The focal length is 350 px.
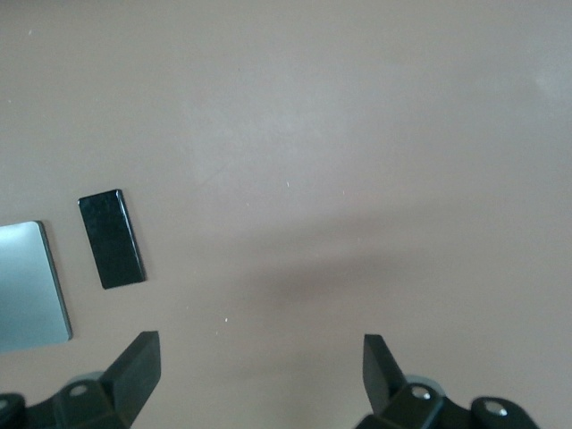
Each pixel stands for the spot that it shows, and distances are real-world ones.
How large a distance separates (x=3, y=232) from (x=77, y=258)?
0.127 m

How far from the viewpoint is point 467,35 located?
519 millimetres

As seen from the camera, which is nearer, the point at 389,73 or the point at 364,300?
the point at 389,73

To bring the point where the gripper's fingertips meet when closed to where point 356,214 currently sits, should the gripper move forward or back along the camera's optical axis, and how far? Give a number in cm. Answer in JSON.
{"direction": "forward", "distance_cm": 39.3}

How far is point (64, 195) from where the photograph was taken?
1.850 feet

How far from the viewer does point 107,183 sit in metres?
0.560

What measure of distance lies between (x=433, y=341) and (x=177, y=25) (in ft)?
2.155

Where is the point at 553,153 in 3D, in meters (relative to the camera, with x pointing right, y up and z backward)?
(0.417, 0.098, -0.538)

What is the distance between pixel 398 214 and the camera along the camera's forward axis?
1.822 ft

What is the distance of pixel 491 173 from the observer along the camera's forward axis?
21.41 inches

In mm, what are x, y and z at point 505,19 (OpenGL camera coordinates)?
(326, 296, -515)

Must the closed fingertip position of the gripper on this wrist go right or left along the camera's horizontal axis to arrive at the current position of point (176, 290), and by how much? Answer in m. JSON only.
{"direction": "left", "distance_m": 0.177}

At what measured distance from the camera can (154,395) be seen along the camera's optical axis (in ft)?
1.984

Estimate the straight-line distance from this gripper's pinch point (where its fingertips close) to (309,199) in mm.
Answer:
403

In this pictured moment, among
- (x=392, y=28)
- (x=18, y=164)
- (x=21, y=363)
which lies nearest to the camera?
(x=392, y=28)

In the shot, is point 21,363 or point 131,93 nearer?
point 131,93

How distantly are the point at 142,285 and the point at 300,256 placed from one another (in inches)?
10.65

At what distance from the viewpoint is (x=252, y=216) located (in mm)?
561

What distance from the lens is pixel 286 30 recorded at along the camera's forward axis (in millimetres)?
524

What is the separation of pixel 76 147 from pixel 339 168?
16.69 inches

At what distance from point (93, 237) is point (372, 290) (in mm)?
470

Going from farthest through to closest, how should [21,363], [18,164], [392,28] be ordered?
1. [21,363]
2. [18,164]
3. [392,28]

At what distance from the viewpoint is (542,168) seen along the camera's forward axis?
54.1 centimetres

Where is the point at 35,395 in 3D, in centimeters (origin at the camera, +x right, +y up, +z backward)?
(-45.0, -31.9, -61.0)

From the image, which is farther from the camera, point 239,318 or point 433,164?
point 239,318

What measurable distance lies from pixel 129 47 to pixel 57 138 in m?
0.187

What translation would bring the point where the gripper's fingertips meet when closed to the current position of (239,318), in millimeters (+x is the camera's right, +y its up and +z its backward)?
(-71, -114, -419)
